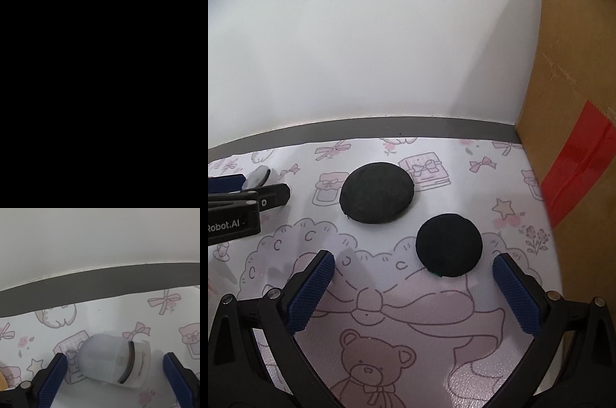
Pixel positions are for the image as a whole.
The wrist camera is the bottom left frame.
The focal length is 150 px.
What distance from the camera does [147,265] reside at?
0.182 meters

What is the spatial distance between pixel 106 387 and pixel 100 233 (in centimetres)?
14.9

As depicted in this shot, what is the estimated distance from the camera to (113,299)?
0.503 feet

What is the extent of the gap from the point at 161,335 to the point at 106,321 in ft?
0.175

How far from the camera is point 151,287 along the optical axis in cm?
16.0

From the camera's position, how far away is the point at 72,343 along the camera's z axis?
130 mm

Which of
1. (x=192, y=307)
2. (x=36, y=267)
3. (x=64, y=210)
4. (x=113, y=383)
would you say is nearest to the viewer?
(x=113, y=383)

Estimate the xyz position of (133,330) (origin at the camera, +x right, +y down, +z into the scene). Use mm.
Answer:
(30, 21, 131)

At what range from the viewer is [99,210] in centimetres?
12.2

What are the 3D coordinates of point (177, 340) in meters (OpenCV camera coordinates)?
(0.071, 0.030, 0.120)

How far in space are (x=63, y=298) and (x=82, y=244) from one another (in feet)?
0.211

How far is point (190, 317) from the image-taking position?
13.2 cm

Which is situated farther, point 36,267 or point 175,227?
point 36,267

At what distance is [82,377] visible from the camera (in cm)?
11.2

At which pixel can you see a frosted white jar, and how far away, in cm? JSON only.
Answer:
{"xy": [112, 360], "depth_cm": 10.2}

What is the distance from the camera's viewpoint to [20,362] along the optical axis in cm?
12.2

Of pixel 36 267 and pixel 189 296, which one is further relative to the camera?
pixel 36 267

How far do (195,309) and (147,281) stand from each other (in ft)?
0.214
